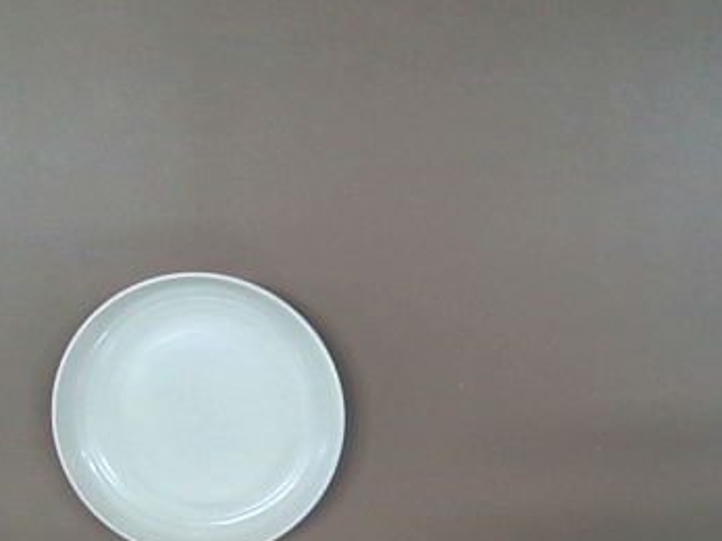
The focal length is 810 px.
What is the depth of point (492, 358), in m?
0.561
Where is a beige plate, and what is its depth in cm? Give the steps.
Position in the image: (200, 415)
Edge pixels: (50, 416), (346, 416)
Apparent span = 346 - 50 = 296 px
Real span ~ 20.1 cm
Depth = focal length * real span / apparent span = 810 * 20.1 / 296 = 55.0 cm
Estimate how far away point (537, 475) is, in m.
0.573
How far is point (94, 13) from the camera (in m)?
0.526
